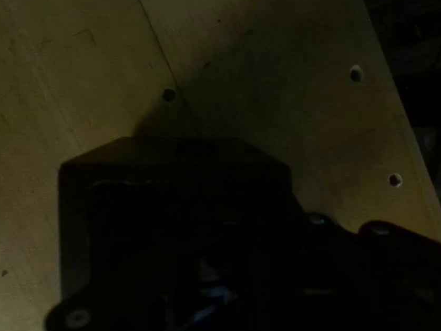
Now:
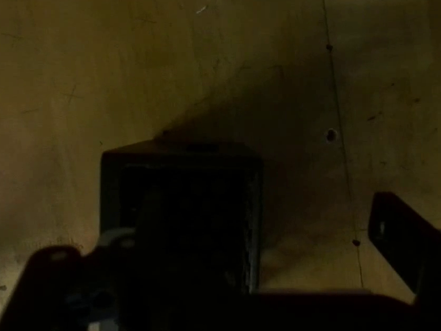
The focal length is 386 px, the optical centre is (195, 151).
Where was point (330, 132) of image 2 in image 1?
[167, 91]
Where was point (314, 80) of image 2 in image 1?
[131, 36]
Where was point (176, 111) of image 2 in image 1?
out of view
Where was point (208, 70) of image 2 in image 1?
[5, 54]
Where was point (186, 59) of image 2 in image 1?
out of view
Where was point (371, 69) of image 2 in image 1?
[191, 9]
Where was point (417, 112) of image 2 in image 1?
[254, 46]
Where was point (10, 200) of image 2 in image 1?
out of view
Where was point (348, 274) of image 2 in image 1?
hidden
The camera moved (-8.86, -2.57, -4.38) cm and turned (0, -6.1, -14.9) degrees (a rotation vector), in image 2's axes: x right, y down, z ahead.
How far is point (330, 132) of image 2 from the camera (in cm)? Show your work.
Match in image 1: (167, 91)
Lens distortion: small
With the camera's turn undone = (167, 91) rotated by (0, 6.1, 14.9) degrees = (224, 91)
Parallax in x = 224 − 330 = -106 px
Pixels from centre = 224 − 195 = 29 px
Depth = (focal length × move right − pixels from centre × move ahead) ÷ parallax = (386 × (-8.86) − 29 × (-4.38)) ÷ (-106) = (-3419.96 − (-127.02)) ÷ (-106) = -3292.94 ÷ (-106) = 31.1 cm
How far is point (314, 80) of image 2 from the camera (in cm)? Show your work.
Match in image 1: (131, 36)
Lens distortion: small
With the camera's turn undone = (131, 36) rotated by (0, 6.1, 14.9) degrees = (204, 30)
Parallax in x = 204 − 314 = -110 px
Pixels from centre = 204 − 195 = 9 px
Depth = (focal length × move right − pixels from centre × move ahead) ÷ parallax = (386 × (-8.86) − 9 × (-4.38)) ÷ (-110) = (-3419.96 − (-39.42)) ÷ (-110) = -3380.54 ÷ (-110) = 30.7 cm
